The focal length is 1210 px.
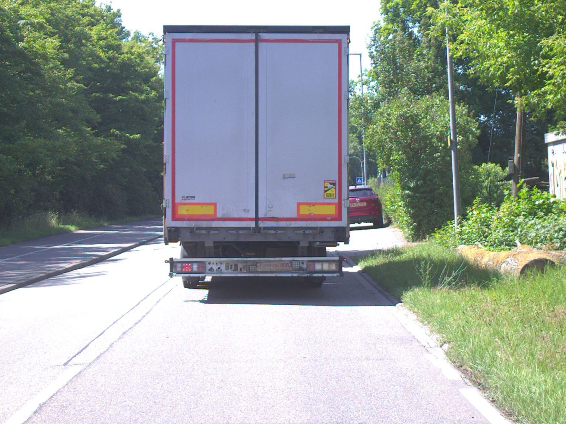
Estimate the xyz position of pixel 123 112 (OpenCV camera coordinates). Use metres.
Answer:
(-9.02, -5.59, 68.61)

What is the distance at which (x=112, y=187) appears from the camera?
7297 centimetres

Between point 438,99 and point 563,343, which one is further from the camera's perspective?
point 438,99

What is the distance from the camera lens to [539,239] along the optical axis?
64.5 feet

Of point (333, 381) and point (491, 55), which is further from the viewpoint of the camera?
point (491, 55)

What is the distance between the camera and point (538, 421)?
7571 mm

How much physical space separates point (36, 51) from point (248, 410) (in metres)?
38.7

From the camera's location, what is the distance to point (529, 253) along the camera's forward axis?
16529mm

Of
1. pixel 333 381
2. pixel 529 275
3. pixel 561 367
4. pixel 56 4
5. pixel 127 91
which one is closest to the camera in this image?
pixel 561 367

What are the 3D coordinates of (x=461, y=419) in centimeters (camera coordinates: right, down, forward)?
(118, 136, 802)

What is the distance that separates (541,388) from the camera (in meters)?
7.99

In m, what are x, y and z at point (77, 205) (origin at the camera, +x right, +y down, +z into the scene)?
(-11.50, -0.38, 67.76)

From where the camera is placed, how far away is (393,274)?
19769 mm

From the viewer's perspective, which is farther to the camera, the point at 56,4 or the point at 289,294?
the point at 56,4

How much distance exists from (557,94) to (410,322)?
5614 mm

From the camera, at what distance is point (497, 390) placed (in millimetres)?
9044

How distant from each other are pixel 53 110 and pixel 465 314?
38.8 m

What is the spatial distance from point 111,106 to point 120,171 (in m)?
7.46

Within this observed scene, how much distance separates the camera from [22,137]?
153ft

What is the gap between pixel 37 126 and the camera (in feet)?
161

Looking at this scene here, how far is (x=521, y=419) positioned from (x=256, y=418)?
1.74m

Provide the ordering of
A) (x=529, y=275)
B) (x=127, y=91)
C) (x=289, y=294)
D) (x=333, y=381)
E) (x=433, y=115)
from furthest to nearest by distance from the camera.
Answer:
(x=127, y=91) > (x=433, y=115) > (x=289, y=294) > (x=529, y=275) > (x=333, y=381)

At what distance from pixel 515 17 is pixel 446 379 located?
1007 cm
